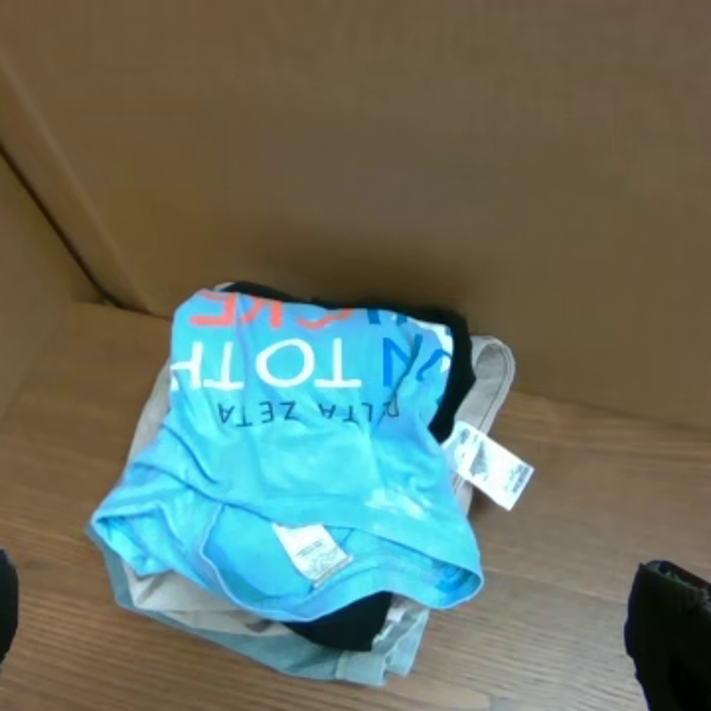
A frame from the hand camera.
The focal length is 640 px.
In the pointing direction, the distance still to close between the jaws and the white label seen at column 316, row 555 is 214 mm.
The lateral shift required before the jaws line up with the white label seen at column 316, row 555 is 5 mm left.
The along-axis distance from the fingertips to the light blue T-shirt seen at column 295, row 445 works out to 273 mm.
The left/right displacement of the light blue T-shirt relative to the tool tip is 19 mm left.
